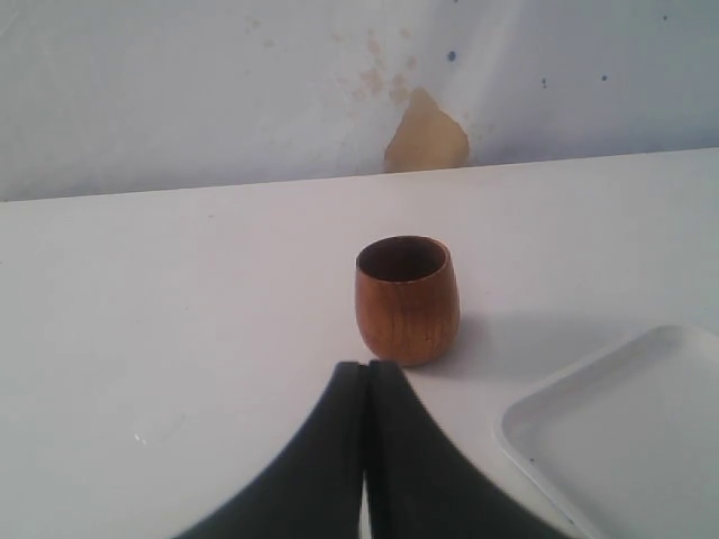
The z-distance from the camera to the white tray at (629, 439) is 320 mm.
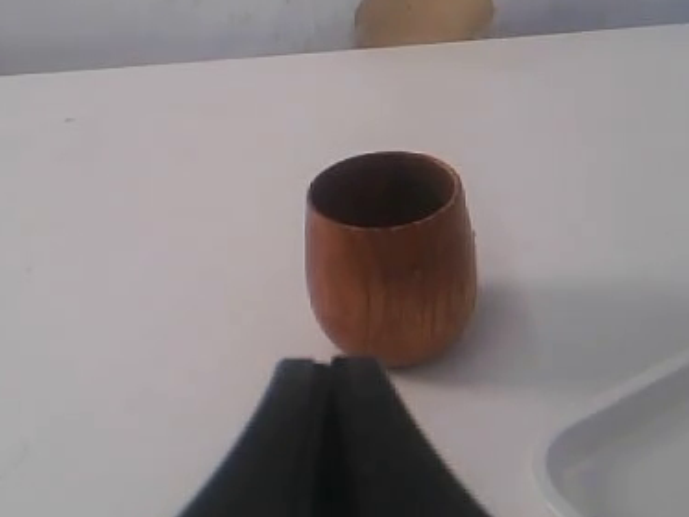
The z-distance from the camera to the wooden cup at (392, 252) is 362 mm.
